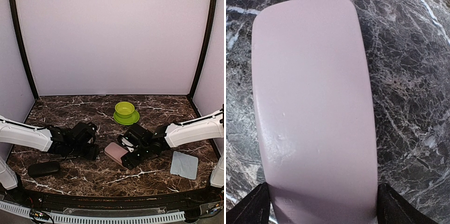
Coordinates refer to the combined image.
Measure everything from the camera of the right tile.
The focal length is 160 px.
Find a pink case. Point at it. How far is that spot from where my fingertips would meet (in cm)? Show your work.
Where the fingertips would meet: pixel (323, 193), depth ≈ 9.4 cm
Pink case: pixel (317, 107), depth ≈ 8.4 cm
Ahead = object depth - fingertip depth = 8.4 - 9.4 = -1.0 cm
Right of the fingertips ≈ -0.3 cm
Down from the fingertips ≈ -5.4 cm
Straight-line distance = √(ahead² + right² + down²) = √((-1.0)² + (-0.3)² + (-5.4)²) = 5.5 cm
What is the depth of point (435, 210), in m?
0.11
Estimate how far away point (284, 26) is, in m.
0.09
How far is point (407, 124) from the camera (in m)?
0.11
